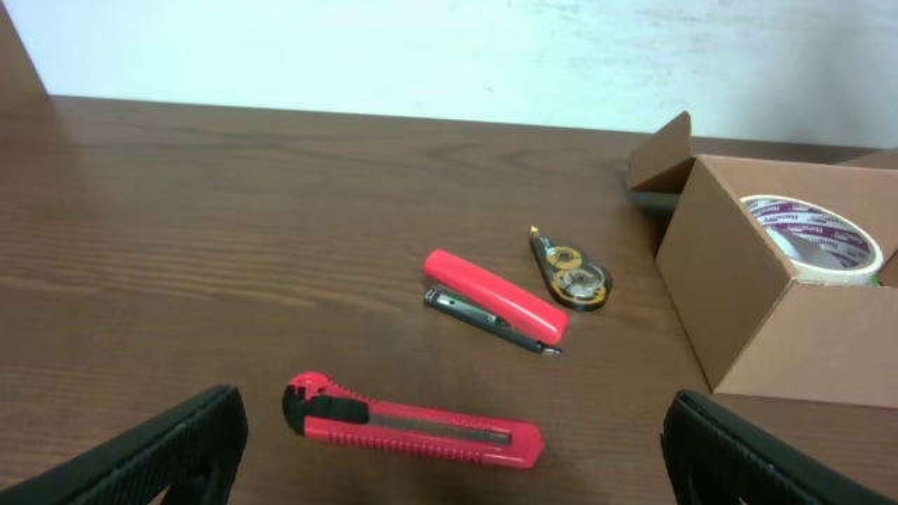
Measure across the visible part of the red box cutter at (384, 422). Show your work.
Physical size ≈ 14.0 cm
Edges: (284, 398), (535, 459)
Size in pixels = √((535 − 284)² + (459 − 398)²) = 258 px
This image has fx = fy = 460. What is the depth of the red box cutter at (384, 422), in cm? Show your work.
Depth = focal length × physical size / size in pixels = 460 × 14.0 / 258 = 25.0 cm
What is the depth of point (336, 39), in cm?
53.9
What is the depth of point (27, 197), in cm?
41.3
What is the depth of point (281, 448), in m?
0.243
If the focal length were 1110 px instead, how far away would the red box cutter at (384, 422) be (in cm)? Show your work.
Depth = focal length × physical size / size in pixels = 1110 × 14.0 / 258 = 60.2 cm
